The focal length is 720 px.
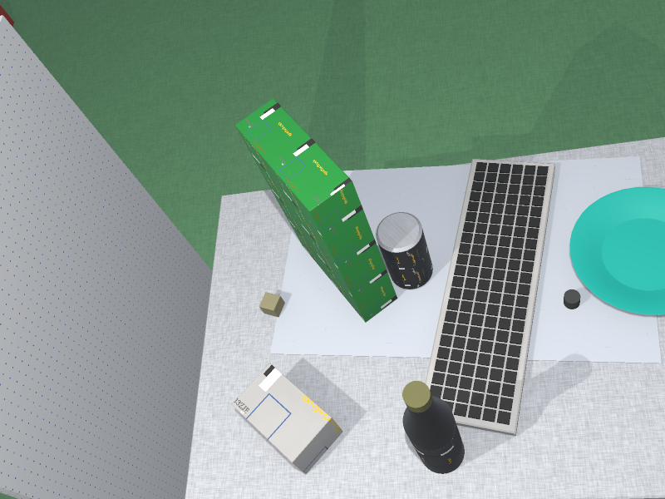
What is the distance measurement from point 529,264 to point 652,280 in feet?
0.546

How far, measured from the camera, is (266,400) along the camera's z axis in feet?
3.235

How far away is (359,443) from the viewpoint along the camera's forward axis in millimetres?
992

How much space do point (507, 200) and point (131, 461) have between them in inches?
28.41

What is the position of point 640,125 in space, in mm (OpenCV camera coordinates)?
(836, -335, 1948)

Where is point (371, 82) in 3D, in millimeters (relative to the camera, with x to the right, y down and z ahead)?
(125, -528, 2273)

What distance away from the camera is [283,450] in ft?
3.098

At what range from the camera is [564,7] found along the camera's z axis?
87.88 inches

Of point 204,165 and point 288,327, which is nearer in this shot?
point 288,327

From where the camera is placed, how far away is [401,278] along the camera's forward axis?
1.059 meters

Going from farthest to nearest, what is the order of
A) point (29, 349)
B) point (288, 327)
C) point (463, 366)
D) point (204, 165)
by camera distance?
point (204, 165)
point (288, 327)
point (463, 366)
point (29, 349)

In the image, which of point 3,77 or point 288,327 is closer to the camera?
point 3,77

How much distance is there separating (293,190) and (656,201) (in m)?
0.558

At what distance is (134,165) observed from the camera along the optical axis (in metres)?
2.350

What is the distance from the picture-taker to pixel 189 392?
1.375 meters

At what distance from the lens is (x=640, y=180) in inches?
42.73

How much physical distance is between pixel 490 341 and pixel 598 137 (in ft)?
3.837

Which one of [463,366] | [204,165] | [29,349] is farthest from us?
[204,165]

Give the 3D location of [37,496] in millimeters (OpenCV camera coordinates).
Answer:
(-375, 315, 913)

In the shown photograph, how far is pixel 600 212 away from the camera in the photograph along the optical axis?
1.059 meters

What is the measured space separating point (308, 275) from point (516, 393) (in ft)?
1.225

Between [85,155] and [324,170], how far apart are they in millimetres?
457
